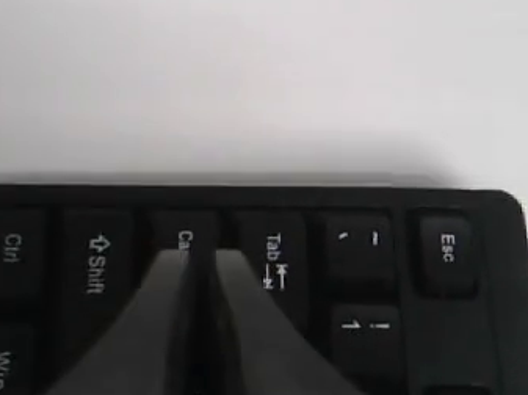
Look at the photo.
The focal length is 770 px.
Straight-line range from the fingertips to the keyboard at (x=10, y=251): 6.1 cm.
